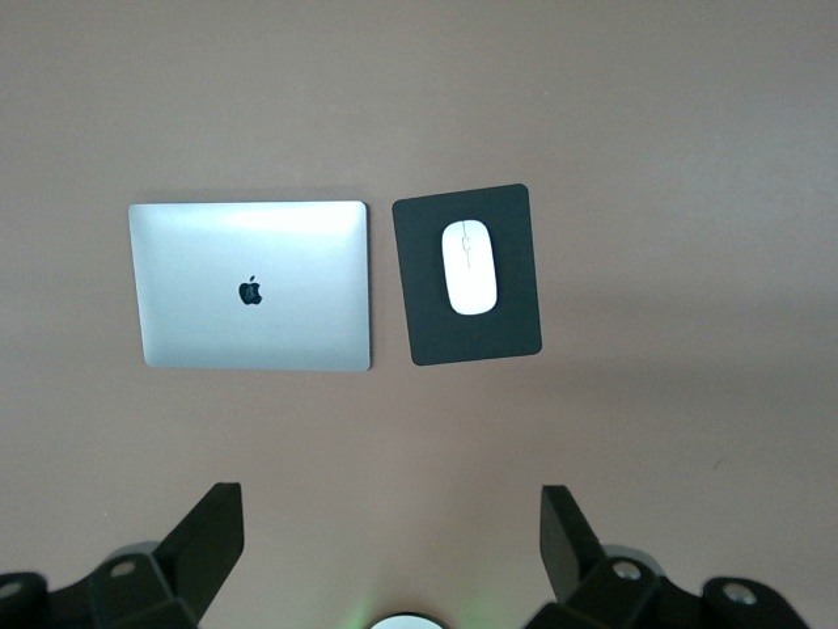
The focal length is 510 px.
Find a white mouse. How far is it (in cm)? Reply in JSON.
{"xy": [466, 243], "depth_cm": 60.1}
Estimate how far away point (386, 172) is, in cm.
61.0
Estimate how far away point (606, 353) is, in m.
0.631
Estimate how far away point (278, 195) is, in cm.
62.6
